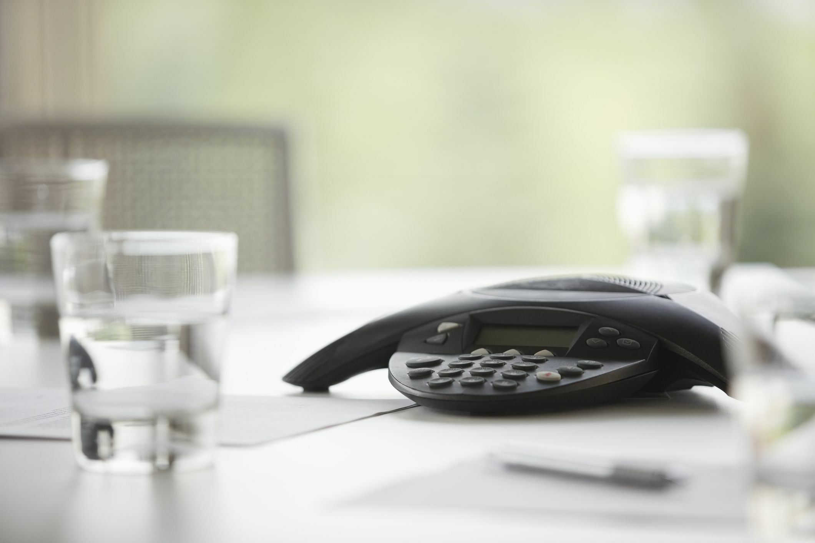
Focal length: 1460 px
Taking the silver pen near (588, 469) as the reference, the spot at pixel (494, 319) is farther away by 8 inches.
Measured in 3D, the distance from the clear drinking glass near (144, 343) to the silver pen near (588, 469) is 9 inches.
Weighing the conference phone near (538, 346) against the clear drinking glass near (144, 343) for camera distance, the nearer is the clear drinking glass.
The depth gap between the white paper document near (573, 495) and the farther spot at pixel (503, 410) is 6 inches.
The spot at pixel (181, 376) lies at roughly 28 inches from the camera.
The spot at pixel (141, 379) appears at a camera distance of 28 inches.
